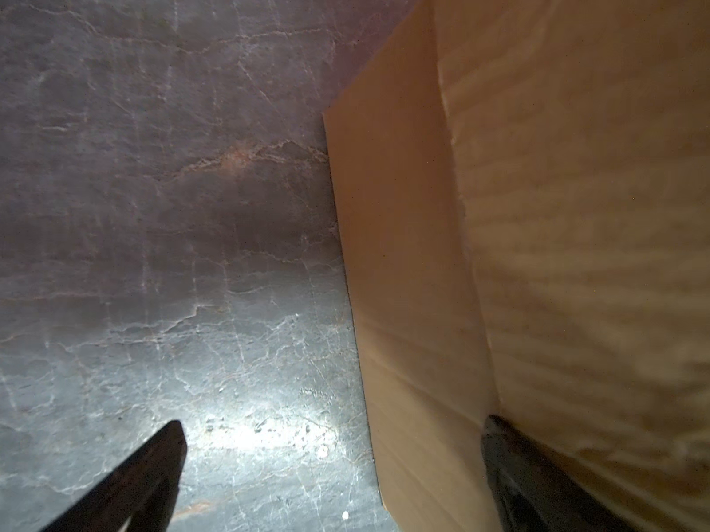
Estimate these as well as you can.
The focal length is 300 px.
The estimated depth of the spot at pixel column 27, row 329 from the camera is 4.6 inches.
The estimated depth of the spot at pixel column 222, row 63 from the camera is 5.7 inches.
The estimated depth of the spot at pixel column 526, row 475 from the camera is 3.0 inches.
The estimated depth of the spot at pixel column 258, row 393 from the camera is 6.3 inches.
The estimated depth of the spot at pixel column 199, row 130 from the camera is 5.6 inches.
The estimated depth of the spot at pixel column 12, row 301 from the camera is 4.5 inches.
